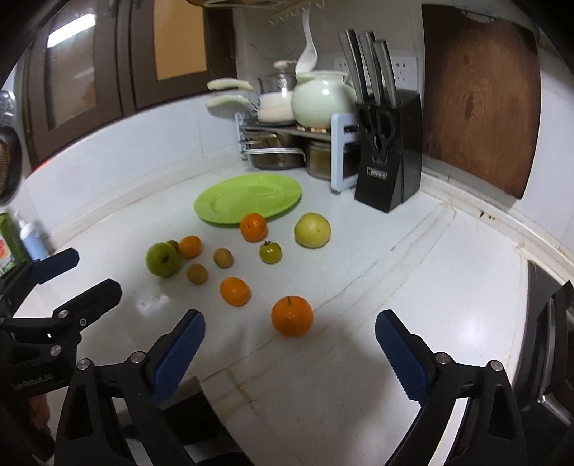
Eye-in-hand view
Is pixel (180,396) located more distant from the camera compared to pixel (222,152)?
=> no
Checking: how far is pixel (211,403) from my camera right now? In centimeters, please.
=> 15.7
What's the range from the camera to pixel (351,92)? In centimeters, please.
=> 35.3
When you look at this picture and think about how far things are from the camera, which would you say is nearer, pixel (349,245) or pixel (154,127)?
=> pixel (349,245)
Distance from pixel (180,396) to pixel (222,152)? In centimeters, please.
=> 67.3
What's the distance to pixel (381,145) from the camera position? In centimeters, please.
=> 33.8
